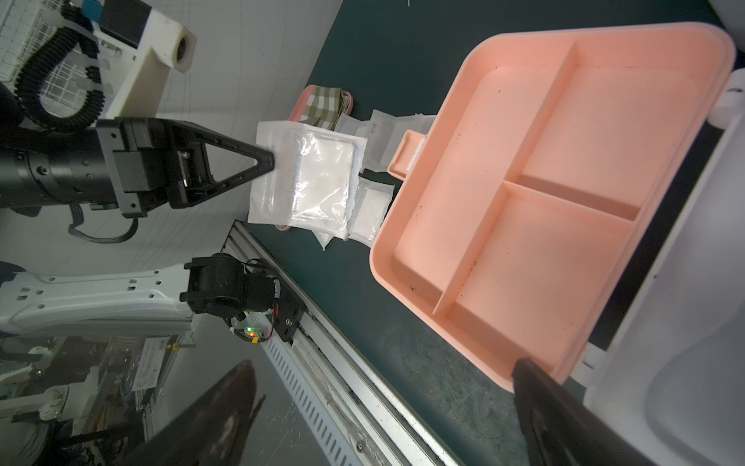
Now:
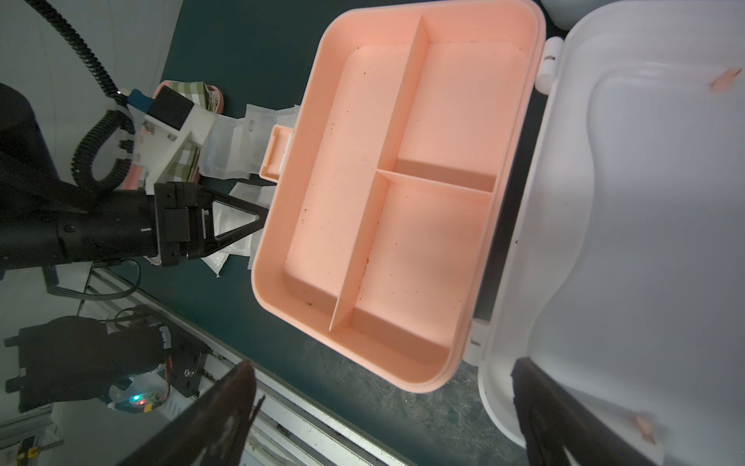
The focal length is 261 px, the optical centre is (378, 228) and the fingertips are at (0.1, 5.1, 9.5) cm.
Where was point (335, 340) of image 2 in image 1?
[438, 323]
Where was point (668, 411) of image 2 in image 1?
out of view
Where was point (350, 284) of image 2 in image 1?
[457, 280]
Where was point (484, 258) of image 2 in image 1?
[612, 285]
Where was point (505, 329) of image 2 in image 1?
[623, 362]
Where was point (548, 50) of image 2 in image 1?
[733, 82]
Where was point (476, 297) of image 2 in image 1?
[595, 321]
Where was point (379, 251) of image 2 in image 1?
[488, 256]
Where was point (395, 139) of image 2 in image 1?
[524, 155]
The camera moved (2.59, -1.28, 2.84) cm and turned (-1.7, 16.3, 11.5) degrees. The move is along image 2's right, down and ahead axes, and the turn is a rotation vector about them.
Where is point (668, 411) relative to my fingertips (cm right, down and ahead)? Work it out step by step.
Match in image 1: out of view, so can't triangulate
Depth ~ 12.2 cm
Right of the camera ~ 13.5 cm
Down from the camera ~ 8.0 cm
Offset = (right, down, depth) - fingertips = (13.5, 8.0, 12.2) - (0.1, 5.1, 9.5) = (13.4, 2.9, 2.7) cm
Is that point where the fingertips would close? no
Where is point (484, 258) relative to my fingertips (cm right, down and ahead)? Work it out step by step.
Match in image 1: (612, 285)
Lens distortion: small
With the camera's turn undone = (612, 285) rotated by (1.7, -16.3, -11.5) degrees = (507, 235)
Parallax in x = 507 - 484 = 23 px
Pixels from centre = 507 - 378 = 129 px
Depth = (focal length * move right - pixels from centre * move ahead) / parallax = (261 * 2.59 - 129 * 2.84) / 23 = (675.99 - 366.36) / 23 = 309.63 / 23 = 13.5 cm
Right of the camera ~ 5.4 cm
Down from the camera ~ 1.4 cm
Offset = (right, down, depth) - fingertips = (5.4, 1.4, 13.5) - (0.1, 5.1, 9.5) = (5.3, -3.7, 4.0) cm
Is that point where the fingertips would close? no
